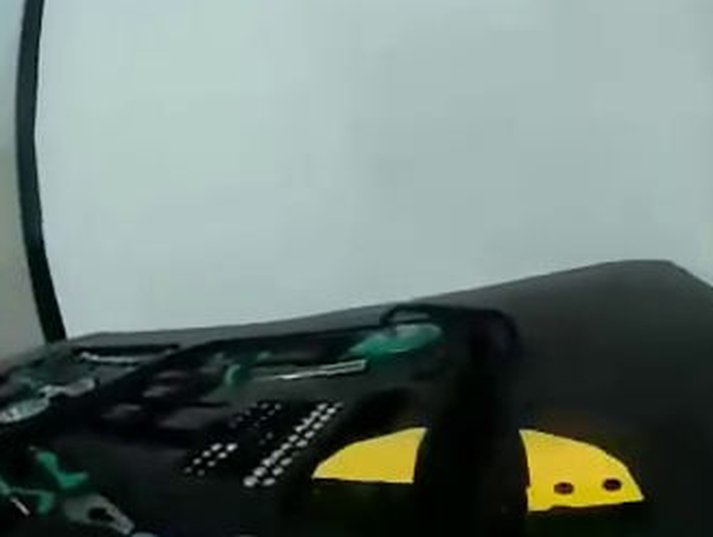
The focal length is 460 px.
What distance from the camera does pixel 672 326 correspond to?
0.762 ft

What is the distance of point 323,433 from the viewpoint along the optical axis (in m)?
0.20

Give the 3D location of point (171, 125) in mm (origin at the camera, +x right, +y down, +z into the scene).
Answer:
(-330, -229, 724)

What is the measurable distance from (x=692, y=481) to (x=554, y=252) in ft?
1.54

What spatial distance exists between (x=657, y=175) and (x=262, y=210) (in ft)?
1.79

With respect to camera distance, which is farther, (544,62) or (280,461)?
(544,62)

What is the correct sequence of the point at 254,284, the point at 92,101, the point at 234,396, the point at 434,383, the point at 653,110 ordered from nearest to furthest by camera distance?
the point at 434,383, the point at 234,396, the point at 653,110, the point at 254,284, the point at 92,101

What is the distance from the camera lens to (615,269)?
449 millimetres

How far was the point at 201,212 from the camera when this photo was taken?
0.72 m

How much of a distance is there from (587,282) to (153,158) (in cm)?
71.3

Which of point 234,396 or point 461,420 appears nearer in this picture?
point 461,420

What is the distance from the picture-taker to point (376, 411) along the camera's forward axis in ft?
0.65

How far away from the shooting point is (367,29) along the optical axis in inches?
22.21

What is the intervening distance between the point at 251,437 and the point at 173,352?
0.832 feet

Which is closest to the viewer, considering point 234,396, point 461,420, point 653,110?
point 461,420

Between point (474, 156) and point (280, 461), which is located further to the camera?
point (474, 156)

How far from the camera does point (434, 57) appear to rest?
21.17 inches

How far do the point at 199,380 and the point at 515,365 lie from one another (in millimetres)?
233

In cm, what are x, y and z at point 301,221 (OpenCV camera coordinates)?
(-7.9, -6.5, 65.4)

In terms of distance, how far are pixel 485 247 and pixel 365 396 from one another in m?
0.38

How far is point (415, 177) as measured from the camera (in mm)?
579

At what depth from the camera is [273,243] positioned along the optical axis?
2.229 ft

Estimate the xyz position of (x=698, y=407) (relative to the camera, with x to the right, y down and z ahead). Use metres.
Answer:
(0.119, 0.055, 0.128)
